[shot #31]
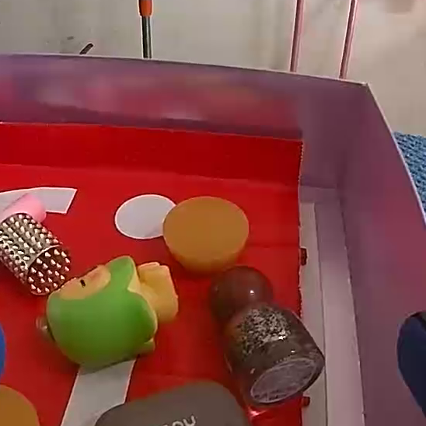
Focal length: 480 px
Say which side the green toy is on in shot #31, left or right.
Left.
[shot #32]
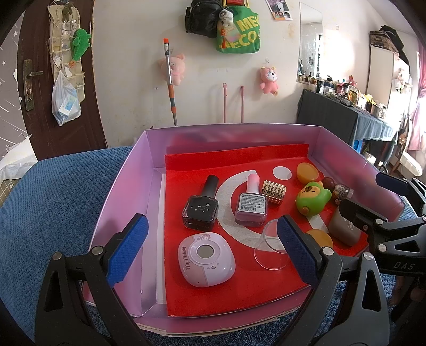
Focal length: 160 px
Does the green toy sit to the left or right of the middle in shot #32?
Right.
